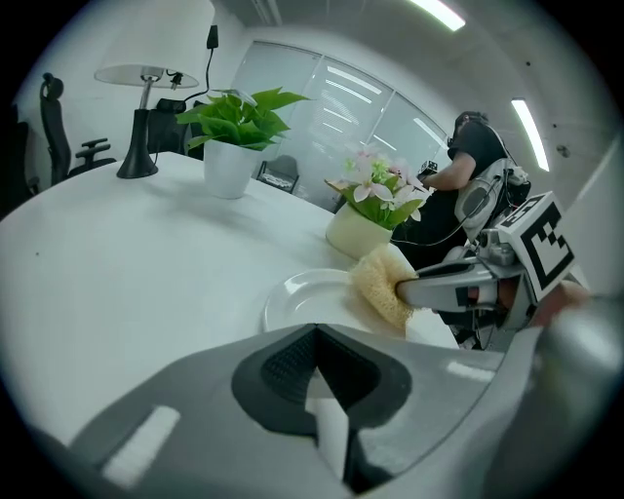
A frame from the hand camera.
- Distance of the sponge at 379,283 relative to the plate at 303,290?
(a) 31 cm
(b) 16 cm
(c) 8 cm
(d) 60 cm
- c
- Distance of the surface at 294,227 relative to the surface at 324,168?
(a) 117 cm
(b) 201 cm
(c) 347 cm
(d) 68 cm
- b
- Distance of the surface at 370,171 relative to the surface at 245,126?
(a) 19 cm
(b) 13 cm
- a
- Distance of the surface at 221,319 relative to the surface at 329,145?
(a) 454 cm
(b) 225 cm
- b
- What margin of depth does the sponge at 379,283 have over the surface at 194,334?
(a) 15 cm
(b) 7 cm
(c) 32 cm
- b
